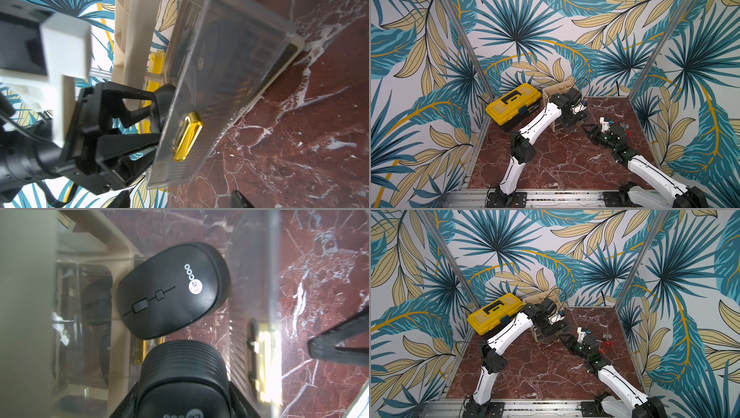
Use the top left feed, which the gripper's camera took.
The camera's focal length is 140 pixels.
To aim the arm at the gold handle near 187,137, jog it 0in to the right and 1in up.
